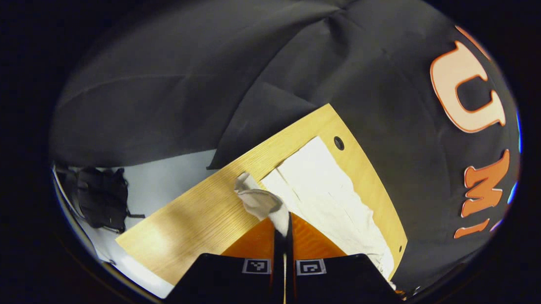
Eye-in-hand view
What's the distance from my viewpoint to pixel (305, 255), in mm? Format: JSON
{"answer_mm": 74}
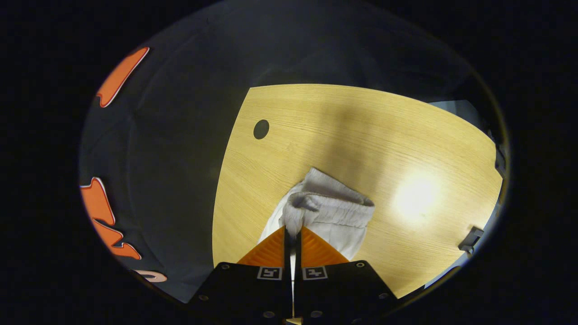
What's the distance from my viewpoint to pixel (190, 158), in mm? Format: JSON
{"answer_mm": 344}
